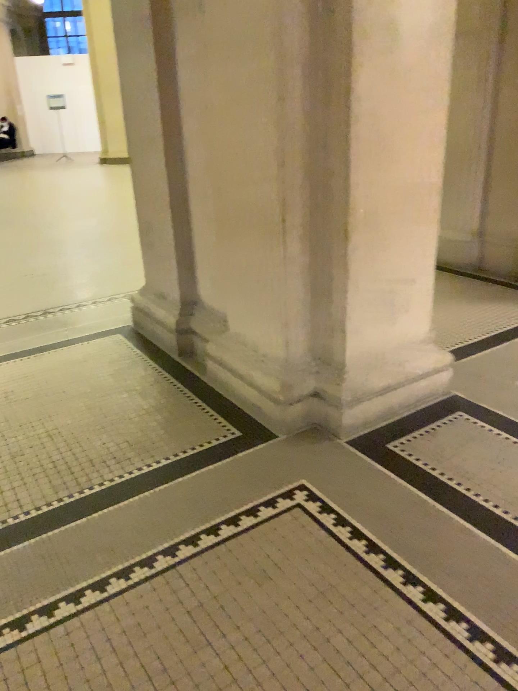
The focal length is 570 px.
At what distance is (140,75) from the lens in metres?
2.96

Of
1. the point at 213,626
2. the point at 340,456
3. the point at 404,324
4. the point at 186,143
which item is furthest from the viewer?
the point at 186,143

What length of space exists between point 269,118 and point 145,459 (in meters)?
1.46

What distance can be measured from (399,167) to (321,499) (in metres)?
1.36

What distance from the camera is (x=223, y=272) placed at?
284cm

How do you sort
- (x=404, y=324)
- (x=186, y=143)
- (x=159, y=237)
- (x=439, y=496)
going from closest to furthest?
(x=439, y=496)
(x=404, y=324)
(x=186, y=143)
(x=159, y=237)

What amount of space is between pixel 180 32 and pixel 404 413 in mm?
2048

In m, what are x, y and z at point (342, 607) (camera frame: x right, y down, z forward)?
(0.24, 0.78, 1.65)

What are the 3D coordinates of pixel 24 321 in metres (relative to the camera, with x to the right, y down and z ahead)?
(-1.65, -0.12, 4.03)

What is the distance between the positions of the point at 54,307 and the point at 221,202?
2101 mm

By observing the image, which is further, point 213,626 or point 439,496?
point 439,496

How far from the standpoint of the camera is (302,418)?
254cm

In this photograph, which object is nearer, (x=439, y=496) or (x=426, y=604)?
(x=426, y=604)

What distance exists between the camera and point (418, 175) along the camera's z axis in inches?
95.8

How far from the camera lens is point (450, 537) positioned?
74.6 inches

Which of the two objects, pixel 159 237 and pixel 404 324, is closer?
pixel 404 324

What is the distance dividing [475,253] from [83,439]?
351 centimetres

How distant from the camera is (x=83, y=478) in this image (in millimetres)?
2287

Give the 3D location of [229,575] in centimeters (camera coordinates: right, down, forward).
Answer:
(-9, 74, 177)

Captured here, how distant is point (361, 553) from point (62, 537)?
1018 millimetres

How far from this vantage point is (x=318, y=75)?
84.1 inches

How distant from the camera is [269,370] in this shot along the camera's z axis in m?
2.56

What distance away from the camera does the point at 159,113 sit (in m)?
2.97
